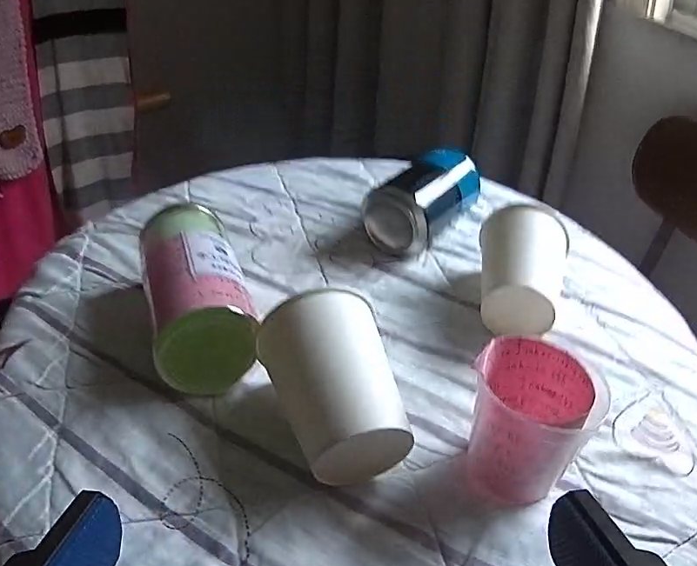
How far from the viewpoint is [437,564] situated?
0.751 ft

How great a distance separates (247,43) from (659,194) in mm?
1174

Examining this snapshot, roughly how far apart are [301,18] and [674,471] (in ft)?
4.628

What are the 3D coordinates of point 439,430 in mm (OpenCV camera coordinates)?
(53, 85, 299)

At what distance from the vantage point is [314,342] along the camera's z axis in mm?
268

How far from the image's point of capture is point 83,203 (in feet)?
3.436

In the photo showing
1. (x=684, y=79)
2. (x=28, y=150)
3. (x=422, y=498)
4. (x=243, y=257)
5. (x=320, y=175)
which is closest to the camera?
(x=422, y=498)

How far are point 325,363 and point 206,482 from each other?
0.294ft

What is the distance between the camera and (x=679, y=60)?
73.8 centimetres

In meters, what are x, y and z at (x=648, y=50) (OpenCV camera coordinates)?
(0.525, -0.423, 0.774)

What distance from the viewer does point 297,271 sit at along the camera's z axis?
0.421 metres

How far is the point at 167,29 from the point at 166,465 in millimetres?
1338

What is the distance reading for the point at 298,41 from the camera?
1394mm

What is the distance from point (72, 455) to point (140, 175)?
4.283ft

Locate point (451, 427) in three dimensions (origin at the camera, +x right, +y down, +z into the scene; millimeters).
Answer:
(61, 83, 301)

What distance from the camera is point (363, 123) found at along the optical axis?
51.12 inches

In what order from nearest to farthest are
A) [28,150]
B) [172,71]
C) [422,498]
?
[422,498], [28,150], [172,71]

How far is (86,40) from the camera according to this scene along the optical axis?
0.911m

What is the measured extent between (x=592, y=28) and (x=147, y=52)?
107.8cm

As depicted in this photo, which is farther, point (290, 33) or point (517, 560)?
point (290, 33)

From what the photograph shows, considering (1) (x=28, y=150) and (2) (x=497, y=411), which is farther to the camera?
(1) (x=28, y=150)

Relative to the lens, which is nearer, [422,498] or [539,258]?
[422,498]

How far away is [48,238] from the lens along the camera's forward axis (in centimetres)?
103.5
